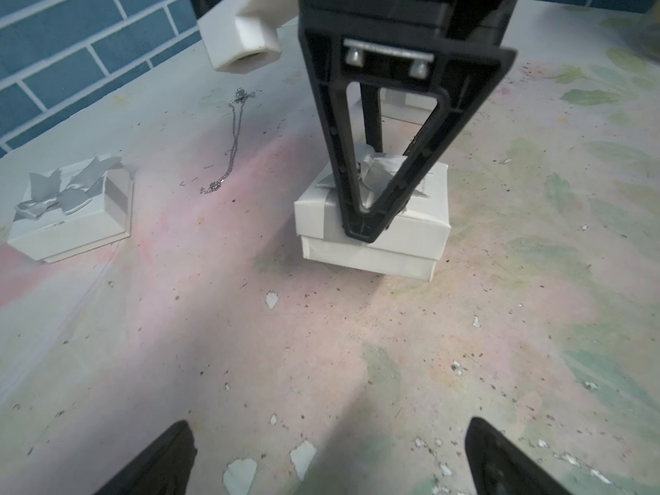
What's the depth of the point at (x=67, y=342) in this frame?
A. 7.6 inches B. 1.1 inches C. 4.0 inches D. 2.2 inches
A. 7.6 inches
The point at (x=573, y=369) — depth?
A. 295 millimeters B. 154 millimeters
B. 154 millimeters
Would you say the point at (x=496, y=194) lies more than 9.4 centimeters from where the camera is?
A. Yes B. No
A. Yes
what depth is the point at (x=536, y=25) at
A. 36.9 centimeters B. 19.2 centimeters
A. 36.9 centimeters
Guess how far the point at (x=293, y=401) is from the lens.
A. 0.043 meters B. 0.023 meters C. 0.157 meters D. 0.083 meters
C. 0.157 meters
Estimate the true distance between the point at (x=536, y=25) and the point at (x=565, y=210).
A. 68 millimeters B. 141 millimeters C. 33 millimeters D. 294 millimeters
D. 294 millimeters
